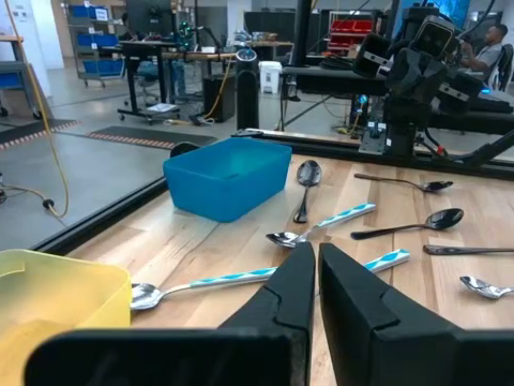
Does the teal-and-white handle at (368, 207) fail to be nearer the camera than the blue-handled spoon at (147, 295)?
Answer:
yes
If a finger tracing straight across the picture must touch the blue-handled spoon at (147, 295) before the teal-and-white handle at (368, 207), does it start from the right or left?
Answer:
left
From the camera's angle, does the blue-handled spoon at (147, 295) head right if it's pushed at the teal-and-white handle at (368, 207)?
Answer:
yes
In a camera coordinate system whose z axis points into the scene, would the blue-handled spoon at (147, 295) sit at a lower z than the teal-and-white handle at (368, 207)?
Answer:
yes
